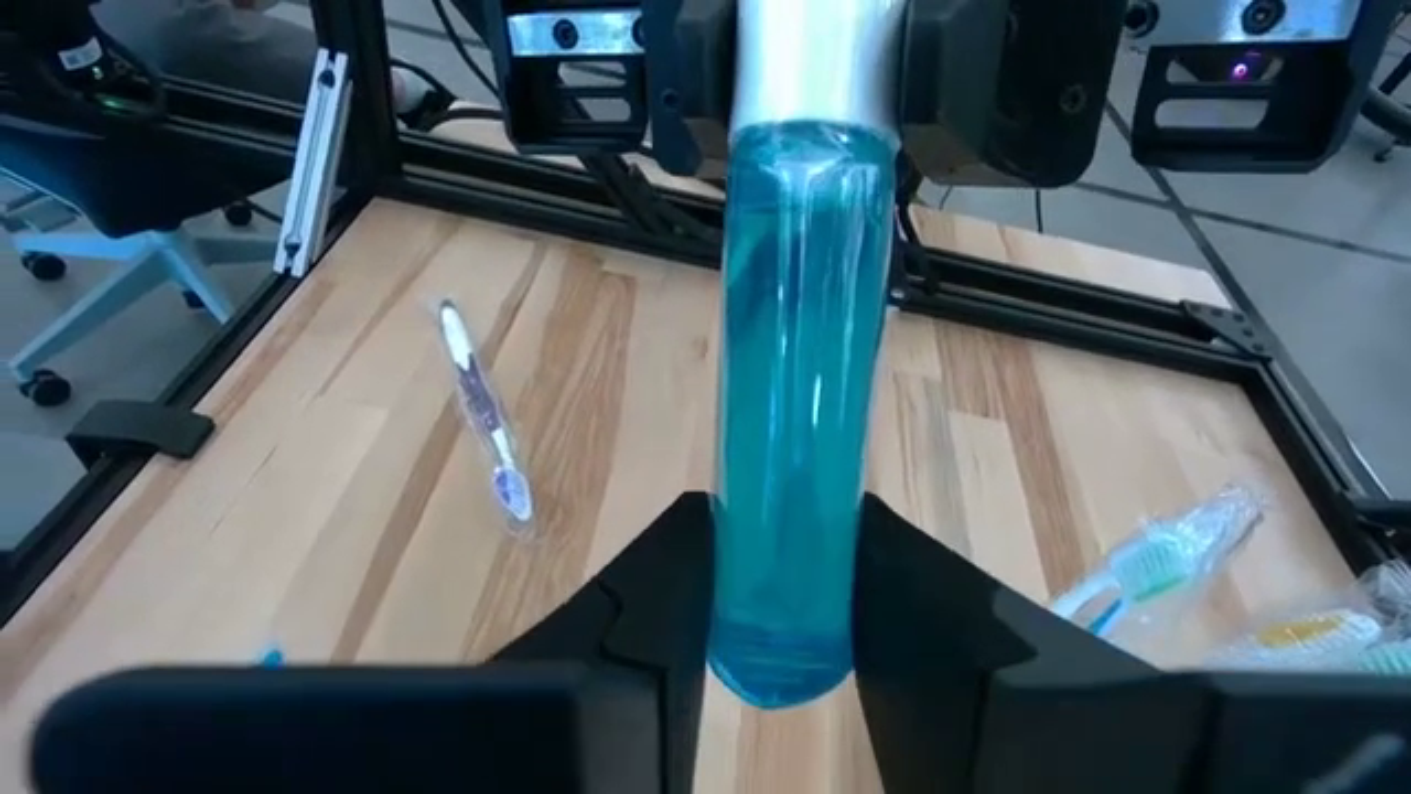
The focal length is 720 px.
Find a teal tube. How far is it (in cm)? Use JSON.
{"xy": [803, 376], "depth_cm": 8.8}
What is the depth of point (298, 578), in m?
0.34
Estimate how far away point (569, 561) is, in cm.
37.3
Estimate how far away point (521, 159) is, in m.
0.59
